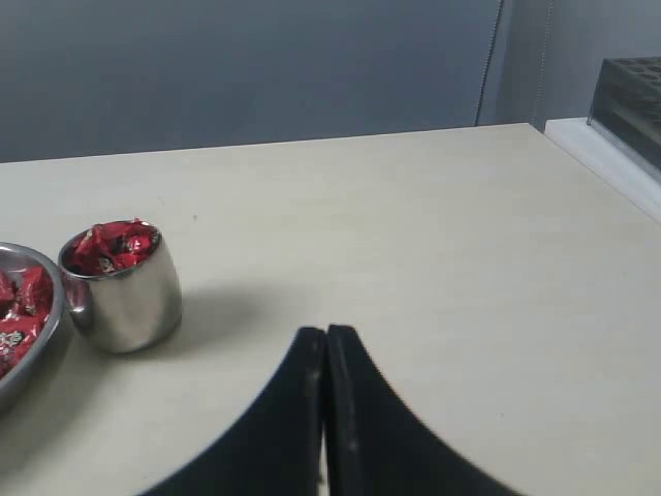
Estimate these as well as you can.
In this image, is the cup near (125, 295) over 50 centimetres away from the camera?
nope

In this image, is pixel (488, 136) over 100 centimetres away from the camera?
nope

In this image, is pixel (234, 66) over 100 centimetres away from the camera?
nope

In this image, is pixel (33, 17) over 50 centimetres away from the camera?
yep

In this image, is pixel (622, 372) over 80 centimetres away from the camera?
nope

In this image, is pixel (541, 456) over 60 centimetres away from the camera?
nope

